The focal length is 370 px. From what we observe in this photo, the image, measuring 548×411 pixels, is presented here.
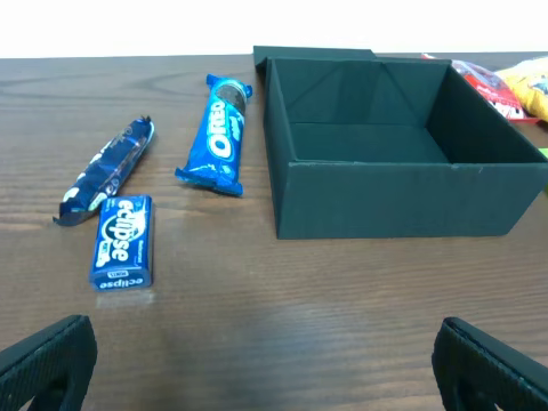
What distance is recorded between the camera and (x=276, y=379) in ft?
0.737

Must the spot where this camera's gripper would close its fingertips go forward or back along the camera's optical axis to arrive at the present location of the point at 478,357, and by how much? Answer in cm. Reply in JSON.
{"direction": "back", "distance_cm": 1.8}

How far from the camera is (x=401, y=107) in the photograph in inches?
17.07

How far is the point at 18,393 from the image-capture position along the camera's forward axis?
2.61 inches

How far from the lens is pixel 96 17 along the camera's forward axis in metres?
0.534

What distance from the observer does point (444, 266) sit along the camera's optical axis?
300 millimetres

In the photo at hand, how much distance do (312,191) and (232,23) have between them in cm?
42.8

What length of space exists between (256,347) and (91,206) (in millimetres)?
168

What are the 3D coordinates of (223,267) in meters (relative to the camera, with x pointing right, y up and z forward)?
(-0.039, -0.047, 0.281)

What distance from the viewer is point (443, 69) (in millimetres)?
409

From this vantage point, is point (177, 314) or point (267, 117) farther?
point (267, 117)

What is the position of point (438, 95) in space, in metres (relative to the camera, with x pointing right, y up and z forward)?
(0.187, 0.125, 0.424)

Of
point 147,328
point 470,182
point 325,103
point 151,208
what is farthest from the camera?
point 325,103

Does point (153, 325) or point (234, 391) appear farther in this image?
point (153, 325)

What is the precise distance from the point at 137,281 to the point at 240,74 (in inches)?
14.32

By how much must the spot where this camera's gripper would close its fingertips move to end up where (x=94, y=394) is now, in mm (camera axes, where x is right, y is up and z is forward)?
(-100, -75, 114)

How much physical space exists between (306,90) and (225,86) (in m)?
0.089

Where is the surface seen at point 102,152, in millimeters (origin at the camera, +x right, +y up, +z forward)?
(-157, 48, 332)

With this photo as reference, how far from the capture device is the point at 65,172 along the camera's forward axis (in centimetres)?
34.5

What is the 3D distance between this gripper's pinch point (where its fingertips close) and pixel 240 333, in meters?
0.158

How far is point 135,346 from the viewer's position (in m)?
0.231

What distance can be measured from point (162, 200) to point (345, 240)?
0.163m

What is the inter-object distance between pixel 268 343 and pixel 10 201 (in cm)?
25.4

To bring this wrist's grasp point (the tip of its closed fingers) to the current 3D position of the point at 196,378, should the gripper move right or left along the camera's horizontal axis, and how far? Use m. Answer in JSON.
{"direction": "left", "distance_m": 0.042}

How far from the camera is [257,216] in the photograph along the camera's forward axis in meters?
0.324

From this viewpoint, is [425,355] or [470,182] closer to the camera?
[425,355]

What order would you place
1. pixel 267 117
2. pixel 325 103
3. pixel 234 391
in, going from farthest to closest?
pixel 325 103 > pixel 267 117 > pixel 234 391
